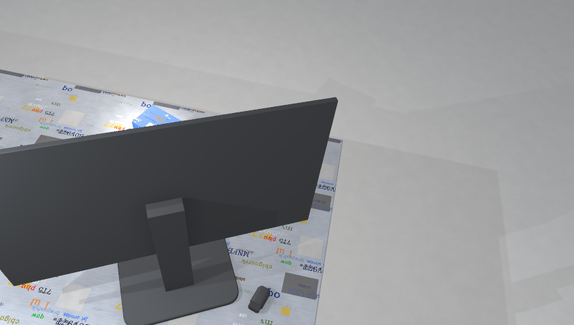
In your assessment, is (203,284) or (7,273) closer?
(7,273)

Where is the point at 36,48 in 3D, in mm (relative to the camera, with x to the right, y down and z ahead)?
(-1245, -568, 2343)

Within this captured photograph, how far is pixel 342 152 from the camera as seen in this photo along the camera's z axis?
2118 mm

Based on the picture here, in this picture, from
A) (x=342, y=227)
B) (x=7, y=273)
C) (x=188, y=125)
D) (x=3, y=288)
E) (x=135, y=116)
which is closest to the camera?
(x=188, y=125)

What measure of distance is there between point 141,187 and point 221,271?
0.332 m

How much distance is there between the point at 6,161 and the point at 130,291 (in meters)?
0.423

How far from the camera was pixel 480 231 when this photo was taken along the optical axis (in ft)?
6.310

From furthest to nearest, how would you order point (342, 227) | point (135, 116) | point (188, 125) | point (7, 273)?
point (342, 227) → point (135, 116) → point (7, 273) → point (188, 125)

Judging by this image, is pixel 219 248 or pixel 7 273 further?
pixel 219 248

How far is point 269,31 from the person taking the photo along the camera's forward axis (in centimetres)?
261.8

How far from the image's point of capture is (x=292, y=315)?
0.920 meters

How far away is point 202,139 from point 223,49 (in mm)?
1931

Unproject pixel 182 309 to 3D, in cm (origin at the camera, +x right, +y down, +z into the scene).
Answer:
(-19.9, 28.0, 89.6)

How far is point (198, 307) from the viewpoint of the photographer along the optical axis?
901 millimetres

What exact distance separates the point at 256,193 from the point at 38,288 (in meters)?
0.478

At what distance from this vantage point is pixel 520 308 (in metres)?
1.730

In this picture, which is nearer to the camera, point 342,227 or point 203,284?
point 203,284

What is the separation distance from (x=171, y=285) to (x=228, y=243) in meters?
0.154

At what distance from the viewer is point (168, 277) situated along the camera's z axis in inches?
34.35

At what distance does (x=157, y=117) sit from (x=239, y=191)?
1.097 feet

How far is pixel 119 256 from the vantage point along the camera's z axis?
0.813 meters

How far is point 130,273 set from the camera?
93.1cm

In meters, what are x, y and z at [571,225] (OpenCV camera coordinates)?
(1.202, 0.267, 1.988)
